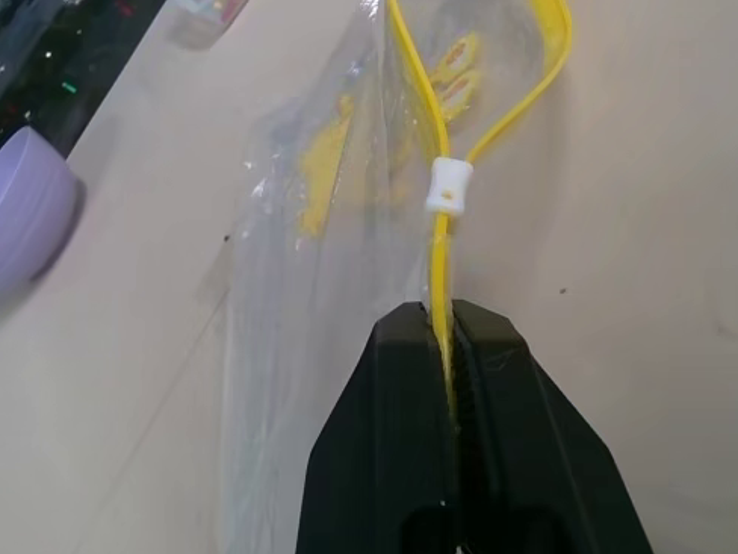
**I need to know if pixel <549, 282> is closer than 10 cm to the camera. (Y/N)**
N.

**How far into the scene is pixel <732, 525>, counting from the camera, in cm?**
Roughly 9.9 cm.

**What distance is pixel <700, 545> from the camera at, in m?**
Roughly 0.101 m.

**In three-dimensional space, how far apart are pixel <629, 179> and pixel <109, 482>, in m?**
Roughly 0.221 m.

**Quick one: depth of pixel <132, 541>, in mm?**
Roughly 212 mm.

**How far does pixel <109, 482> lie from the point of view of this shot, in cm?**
Roughly 24.0 cm.

